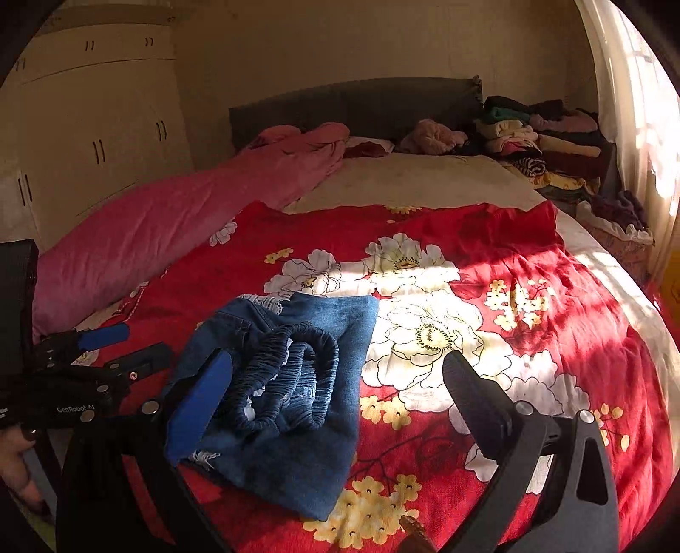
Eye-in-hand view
For this image, is the camera closer to pixel (x=292, y=421) or not, when compared with pixel (x=225, y=246)?
yep
For this image, is the camera closer to pixel (x=255, y=131) or not, when compared with pixel (x=306, y=181)?
nope
For this image, is the camera closer to pixel (x=205, y=377) or not, when compared with pixel (x=140, y=157)?
yep
Is pixel (x=371, y=403) more distant from the camera than 30 cm?
nope
Determine the distance from pixel (x=225, y=246) to pixel (x=371, y=403).
roughly 48.7 cm
